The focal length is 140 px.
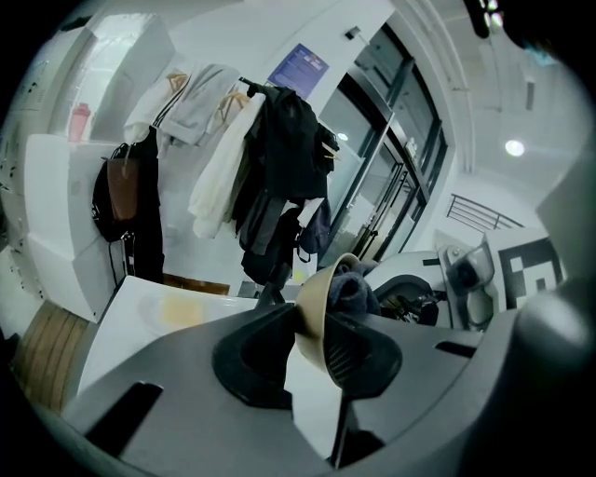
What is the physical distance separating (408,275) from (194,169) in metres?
1.051

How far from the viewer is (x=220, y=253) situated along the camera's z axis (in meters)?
0.998

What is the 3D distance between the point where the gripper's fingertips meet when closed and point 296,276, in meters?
0.904

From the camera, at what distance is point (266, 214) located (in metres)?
0.684

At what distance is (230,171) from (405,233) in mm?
3575

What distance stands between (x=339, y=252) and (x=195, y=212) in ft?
6.399

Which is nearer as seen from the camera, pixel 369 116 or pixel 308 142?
pixel 308 142

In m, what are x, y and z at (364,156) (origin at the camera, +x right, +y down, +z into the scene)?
(0.804, -1.002, 1.558)

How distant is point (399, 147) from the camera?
1.646m

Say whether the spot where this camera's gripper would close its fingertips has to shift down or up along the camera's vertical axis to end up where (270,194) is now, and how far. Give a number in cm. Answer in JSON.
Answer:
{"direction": "up", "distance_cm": 22.2}

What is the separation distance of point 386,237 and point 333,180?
1.767 metres

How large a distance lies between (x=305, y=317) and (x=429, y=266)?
0.111 metres

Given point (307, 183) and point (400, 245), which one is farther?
point (400, 245)

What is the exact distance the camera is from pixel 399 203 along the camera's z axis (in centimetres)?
223.9

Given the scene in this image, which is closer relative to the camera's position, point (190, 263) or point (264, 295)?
point (264, 295)

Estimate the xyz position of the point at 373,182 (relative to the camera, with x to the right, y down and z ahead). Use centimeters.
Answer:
(102.7, -76.0, 178.5)

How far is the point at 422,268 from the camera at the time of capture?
96mm

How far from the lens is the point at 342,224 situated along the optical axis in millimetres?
1857

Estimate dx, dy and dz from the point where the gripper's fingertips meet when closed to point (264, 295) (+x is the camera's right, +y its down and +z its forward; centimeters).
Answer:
(-9.1, 8.5, 19.4)

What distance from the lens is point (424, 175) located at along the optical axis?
7.284 ft

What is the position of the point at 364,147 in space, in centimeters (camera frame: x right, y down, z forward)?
(83.1, -115.8, 157.4)

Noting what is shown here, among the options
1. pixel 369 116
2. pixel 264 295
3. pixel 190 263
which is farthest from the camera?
pixel 369 116

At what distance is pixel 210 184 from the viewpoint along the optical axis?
0.452 m

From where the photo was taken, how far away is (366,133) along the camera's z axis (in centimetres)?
149.6

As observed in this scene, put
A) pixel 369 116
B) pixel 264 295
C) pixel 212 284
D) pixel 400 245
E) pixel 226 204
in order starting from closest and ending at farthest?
pixel 264 295 < pixel 226 204 < pixel 212 284 < pixel 369 116 < pixel 400 245

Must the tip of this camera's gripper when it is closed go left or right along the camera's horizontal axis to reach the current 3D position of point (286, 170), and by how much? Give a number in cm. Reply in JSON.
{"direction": "left", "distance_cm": 6.9}

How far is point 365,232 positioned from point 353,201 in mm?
708
